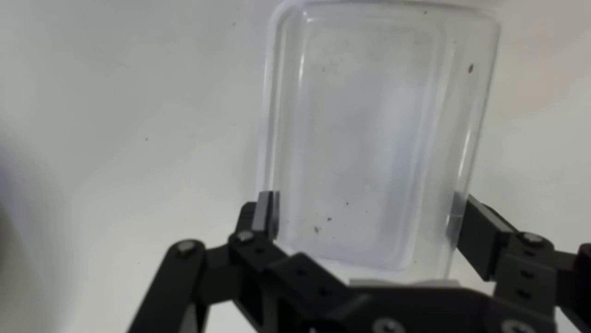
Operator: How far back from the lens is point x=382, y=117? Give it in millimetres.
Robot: 209 millimetres
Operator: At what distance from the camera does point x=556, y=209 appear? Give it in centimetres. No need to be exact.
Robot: 21 centimetres
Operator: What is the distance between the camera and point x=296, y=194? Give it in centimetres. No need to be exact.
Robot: 23 centimetres
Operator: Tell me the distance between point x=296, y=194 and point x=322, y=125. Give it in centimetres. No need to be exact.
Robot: 5 centimetres
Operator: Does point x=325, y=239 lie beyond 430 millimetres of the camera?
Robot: no
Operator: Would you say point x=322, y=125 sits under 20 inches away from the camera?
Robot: yes
